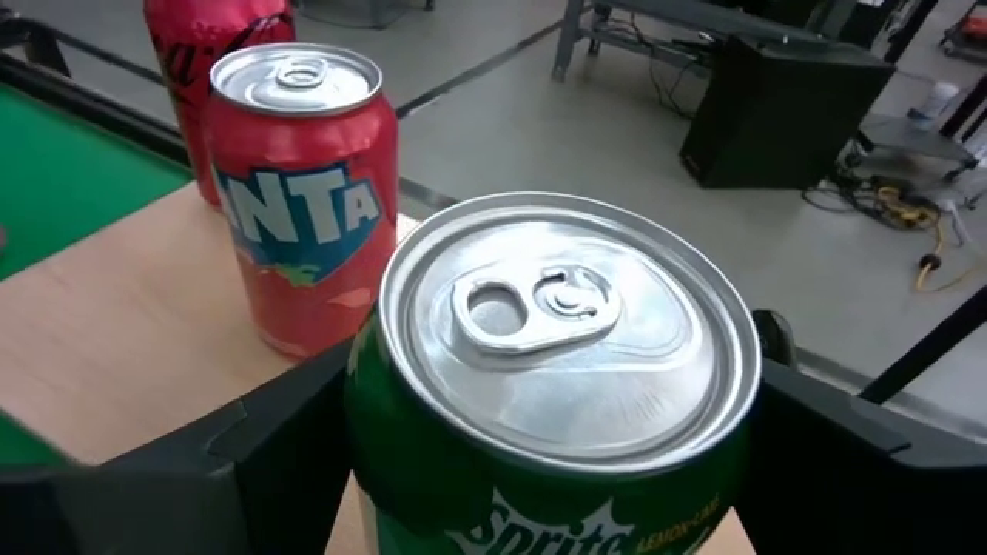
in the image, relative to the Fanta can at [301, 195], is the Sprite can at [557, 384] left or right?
right
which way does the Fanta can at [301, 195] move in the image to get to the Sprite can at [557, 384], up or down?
down
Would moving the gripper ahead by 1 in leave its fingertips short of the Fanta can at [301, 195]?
yes
